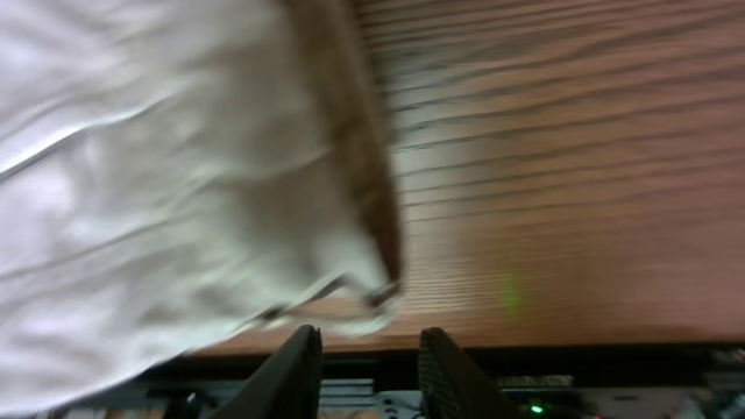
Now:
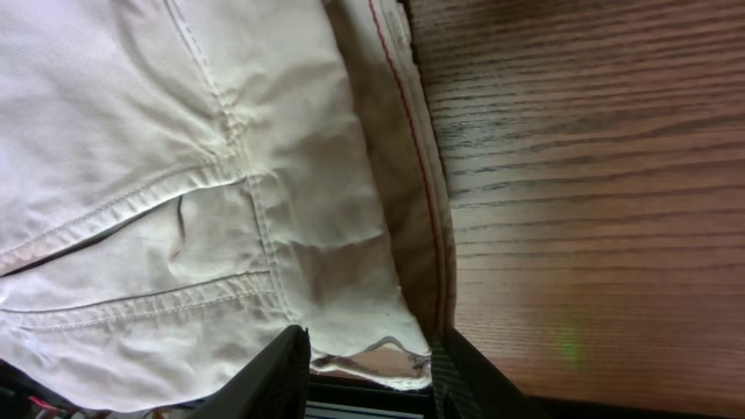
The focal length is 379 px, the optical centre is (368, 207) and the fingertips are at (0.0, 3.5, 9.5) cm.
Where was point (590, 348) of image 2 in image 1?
[526, 292]
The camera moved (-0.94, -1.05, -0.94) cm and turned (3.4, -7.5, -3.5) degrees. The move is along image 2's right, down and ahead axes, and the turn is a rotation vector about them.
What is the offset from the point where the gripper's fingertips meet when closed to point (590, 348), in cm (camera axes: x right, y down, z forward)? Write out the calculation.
Match in image 1: (526, 292)
Lens distortion: small, but the parallax is too slight for a reliable depth
Depth by eye ≈ 20.0 cm
Right of the camera ≈ 11.9 cm
Down from the camera ≈ 7.5 cm
From the fingertips = (right, down, depth) − fingertips = (11.9, 7.5, 20.0) − (0.0, 3.5, 9.5) = (11.9, 4.0, 10.5) cm
Is that point where the fingertips would close? no
